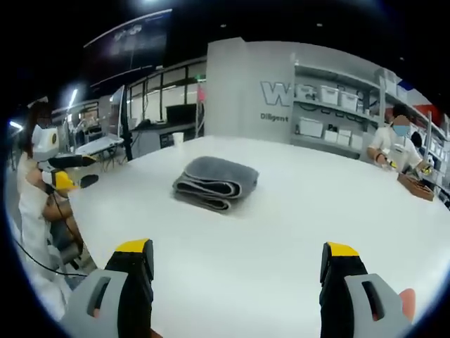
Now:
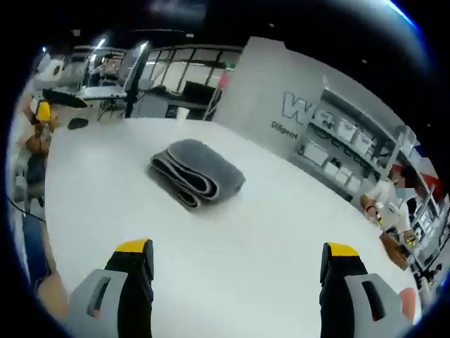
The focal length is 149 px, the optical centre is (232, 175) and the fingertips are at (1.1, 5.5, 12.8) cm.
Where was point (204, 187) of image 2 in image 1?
[229, 189]
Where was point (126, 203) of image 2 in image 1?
[168, 227]
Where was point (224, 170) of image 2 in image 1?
[238, 171]
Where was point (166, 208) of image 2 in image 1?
[201, 219]
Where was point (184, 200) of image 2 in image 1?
[215, 206]
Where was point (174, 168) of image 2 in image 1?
[197, 184]
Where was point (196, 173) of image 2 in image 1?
[217, 181]
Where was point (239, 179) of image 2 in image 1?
[253, 174]
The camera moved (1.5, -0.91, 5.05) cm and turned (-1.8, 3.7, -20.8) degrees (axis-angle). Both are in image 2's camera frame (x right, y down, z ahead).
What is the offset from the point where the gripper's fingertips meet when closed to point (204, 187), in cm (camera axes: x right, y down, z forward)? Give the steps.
Match in image 1: (229, 189)
Lens distortion: small
With the camera's turn undone = (229, 189) rotated by (1.8, -3.7, 20.8) degrees = (216, 181)
Shift in x = 216 − 204 = 12 px
Pixels from centre = 216 − 232 = -16 px
Depth = (focal length × move right − pixels from centre × move ahead) ÷ shift = (149 × 1.5 − (-16) × 5.05) ÷ 12 = (223.5 − (-80.8)) ÷ 12 = 304.3 ÷ 12 = 25.4 cm
Right of the camera = (x − centre x) × depth ÷ focal length = (204 − 232) × 25.4 ÷ 149 = -4.8 cm
Down from the camera = (y − centre y) × depth ÷ focal length = (187 − 175) × 25.4 ÷ 149 = 2.0 cm
Offset = (right, down, depth) − fingertips = (-4.8, 2.0, 25.4) − (1.1, 5.5, 12.8) = (-5.9, -3.5, 12.6) cm
Between the fingers? no
